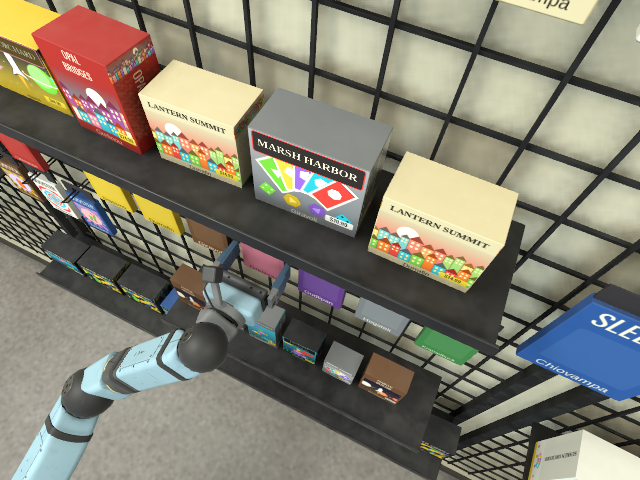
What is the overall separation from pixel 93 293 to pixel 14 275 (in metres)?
1.282

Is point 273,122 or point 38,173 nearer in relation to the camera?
point 273,122

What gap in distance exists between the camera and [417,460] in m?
1.126

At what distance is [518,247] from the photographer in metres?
0.510

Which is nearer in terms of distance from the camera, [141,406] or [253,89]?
[253,89]

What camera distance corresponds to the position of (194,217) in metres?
0.502

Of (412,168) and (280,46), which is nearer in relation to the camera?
(412,168)

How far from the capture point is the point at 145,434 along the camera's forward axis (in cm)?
186.6

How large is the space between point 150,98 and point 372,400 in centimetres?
79.6

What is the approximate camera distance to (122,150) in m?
0.555

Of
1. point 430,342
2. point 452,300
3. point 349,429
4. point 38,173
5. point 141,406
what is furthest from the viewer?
point 141,406

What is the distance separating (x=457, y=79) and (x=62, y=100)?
1.638 feet

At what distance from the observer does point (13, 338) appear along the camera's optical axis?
2.056 meters

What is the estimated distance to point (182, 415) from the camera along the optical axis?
1917mm

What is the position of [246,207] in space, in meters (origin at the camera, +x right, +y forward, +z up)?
(-0.090, 0.518, 0.040)

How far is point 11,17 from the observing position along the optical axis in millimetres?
526

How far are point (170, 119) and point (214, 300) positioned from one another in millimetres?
296

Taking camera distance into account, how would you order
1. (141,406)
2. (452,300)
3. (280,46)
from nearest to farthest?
(452,300) → (280,46) → (141,406)

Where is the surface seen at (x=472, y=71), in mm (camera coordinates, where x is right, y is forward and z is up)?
(156, 432, 172)

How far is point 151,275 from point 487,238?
1.081 m

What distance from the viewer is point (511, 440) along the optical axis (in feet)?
3.799

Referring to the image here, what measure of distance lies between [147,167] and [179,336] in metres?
0.280

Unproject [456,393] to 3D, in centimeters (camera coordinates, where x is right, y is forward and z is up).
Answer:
(35.9, 111.3, -40.4)
